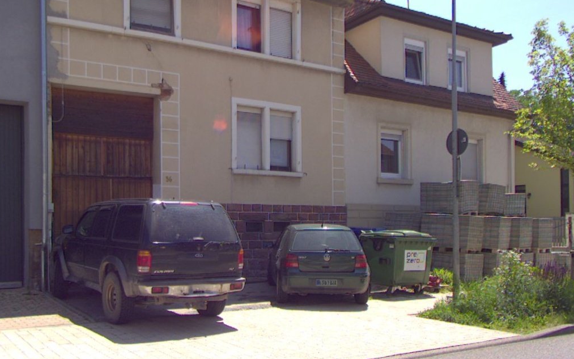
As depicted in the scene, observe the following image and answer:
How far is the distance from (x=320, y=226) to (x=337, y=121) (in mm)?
2849

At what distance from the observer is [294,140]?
15.0 m

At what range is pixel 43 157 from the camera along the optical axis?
35.0 feet

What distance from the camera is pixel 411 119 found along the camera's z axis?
17.9 meters

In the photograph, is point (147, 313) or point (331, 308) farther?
point (331, 308)

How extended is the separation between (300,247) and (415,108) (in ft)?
30.7

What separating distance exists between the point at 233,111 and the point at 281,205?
103 inches

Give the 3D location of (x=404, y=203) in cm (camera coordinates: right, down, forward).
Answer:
(345, 71, 1746)

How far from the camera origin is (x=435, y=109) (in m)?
18.7

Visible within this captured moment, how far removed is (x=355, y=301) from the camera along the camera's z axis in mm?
10333

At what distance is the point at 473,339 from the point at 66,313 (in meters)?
5.66

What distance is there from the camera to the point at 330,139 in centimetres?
1579

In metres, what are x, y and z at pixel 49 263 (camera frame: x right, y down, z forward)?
(-5.02, 1.69, 11.13)

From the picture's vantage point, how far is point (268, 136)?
14927 millimetres

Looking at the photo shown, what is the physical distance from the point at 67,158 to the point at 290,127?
6.02 metres

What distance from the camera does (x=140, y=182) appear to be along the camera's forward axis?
41.4 feet

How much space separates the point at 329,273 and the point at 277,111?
589cm

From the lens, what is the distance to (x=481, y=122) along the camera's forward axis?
20131mm

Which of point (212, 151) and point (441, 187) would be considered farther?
point (441, 187)

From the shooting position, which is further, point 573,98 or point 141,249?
point 573,98

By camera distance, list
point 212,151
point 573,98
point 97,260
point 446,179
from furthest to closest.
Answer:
point 446,179
point 212,151
point 573,98
point 97,260

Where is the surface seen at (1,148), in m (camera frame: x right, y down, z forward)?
(-5.80, -0.64, 10.72)

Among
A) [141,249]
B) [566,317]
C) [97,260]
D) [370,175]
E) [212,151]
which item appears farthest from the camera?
[370,175]
